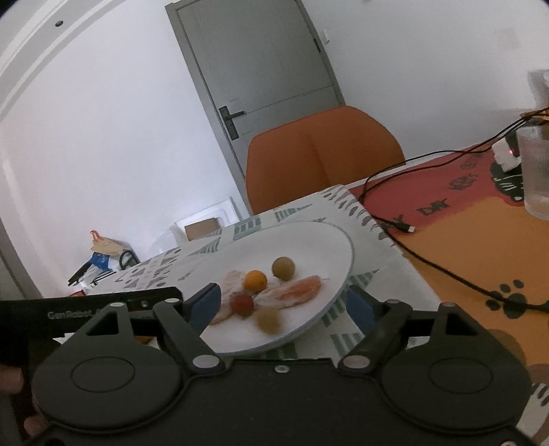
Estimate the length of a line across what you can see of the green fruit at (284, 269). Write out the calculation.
Real span ~ 2.5 cm
Edges: (271, 269), (295, 269)
Apparent span = 295 - 271 = 24 px
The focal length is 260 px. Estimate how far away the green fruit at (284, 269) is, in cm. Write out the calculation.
Depth = focal length * real span / apparent span = 260 * 2.5 / 24 = 27.1 cm
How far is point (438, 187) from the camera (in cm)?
35.5
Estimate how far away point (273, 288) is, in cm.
23.5
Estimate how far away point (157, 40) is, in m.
1.25
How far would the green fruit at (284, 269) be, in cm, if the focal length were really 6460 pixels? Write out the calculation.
Depth = focal length * real span / apparent span = 6460 * 2.5 / 24 = 672.9 cm
